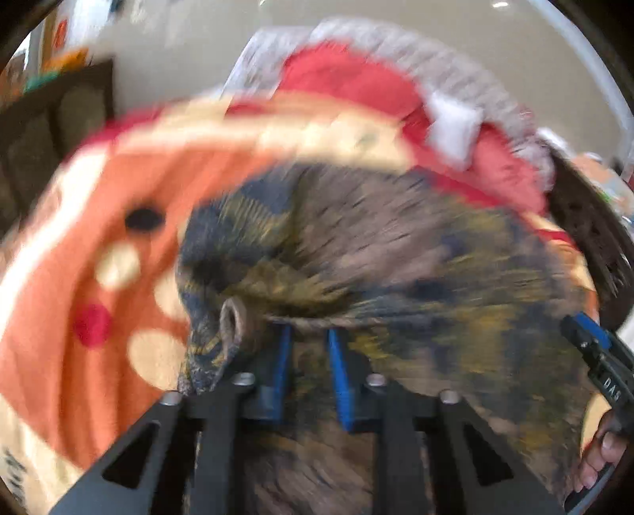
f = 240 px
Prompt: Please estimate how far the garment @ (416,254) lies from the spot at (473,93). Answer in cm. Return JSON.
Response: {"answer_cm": 84.1}

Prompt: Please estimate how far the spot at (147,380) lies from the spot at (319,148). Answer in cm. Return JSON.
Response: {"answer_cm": 21.8}

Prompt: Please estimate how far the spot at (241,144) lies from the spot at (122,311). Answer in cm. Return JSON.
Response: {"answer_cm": 16.1}

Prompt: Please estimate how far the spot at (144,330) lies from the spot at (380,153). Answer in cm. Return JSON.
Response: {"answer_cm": 25.3}

